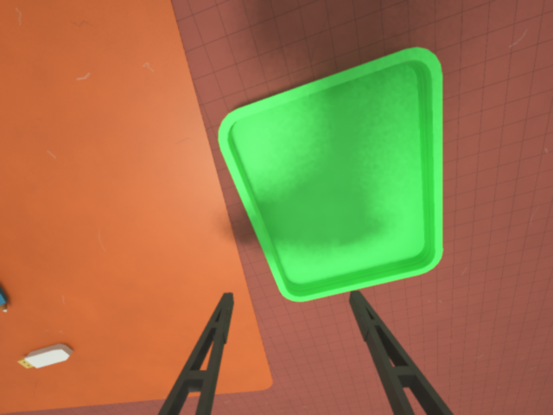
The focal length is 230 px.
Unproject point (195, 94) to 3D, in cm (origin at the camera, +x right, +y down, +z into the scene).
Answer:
(-4.5, -6.3, 12.5)

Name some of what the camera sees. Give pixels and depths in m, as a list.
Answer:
- tray [345, 175]: 0.143 m
- USB stick [46, 356]: 0.212 m

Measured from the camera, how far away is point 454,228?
164 millimetres

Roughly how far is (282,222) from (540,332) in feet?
0.898

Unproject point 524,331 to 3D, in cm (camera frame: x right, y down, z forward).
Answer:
(23.4, 11.7, 21.2)

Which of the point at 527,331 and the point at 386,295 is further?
the point at 527,331

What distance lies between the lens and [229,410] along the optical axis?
27.0 centimetres

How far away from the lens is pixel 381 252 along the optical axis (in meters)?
0.169

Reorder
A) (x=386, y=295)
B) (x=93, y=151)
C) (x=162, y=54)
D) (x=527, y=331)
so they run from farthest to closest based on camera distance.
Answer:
(x=527, y=331), (x=386, y=295), (x=93, y=151), (x=162, y=54)

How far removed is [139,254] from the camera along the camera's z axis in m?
0.171

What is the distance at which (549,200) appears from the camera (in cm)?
15.4

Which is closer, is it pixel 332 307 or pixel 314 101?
pixel 314 101

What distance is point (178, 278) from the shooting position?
0.595ft

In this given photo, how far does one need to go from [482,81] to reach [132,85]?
19.2 cm

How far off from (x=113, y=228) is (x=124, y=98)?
8.9cm

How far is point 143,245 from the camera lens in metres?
0.167

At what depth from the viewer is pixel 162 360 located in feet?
0.743

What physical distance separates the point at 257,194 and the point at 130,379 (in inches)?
10.15
